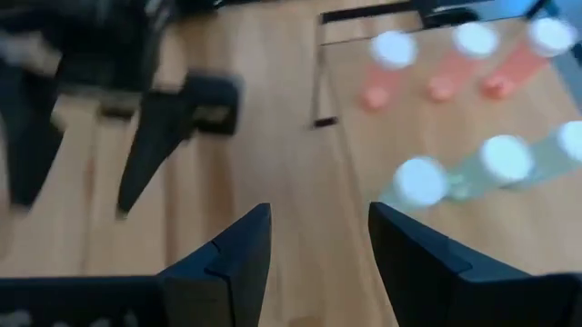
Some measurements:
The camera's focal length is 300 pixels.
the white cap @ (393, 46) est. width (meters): 0.029
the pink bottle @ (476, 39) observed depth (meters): 0.189
